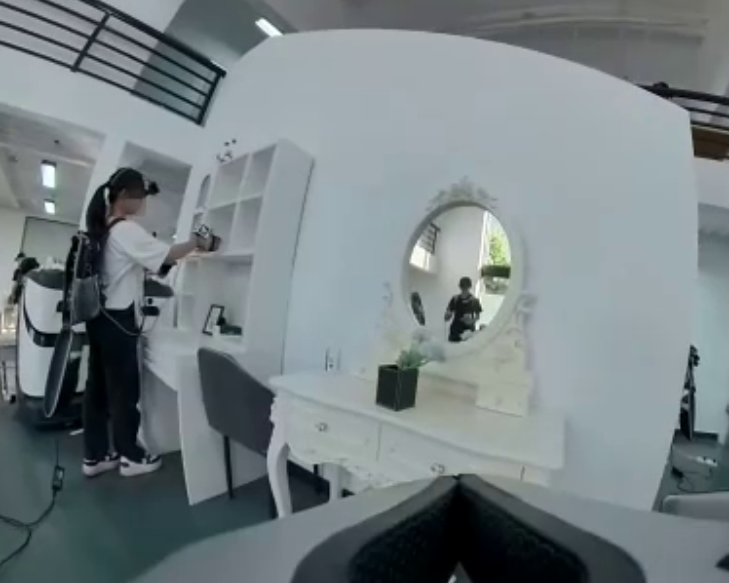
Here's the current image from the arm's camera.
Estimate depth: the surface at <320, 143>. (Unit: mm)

1766 millimeters

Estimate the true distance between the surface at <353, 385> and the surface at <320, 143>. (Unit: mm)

1434 millimeters

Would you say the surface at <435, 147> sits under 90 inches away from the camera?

Yes

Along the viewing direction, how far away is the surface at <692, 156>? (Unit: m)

0.641 meters

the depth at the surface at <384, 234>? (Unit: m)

1.359 meters

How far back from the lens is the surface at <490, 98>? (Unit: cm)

115.2 centimeters

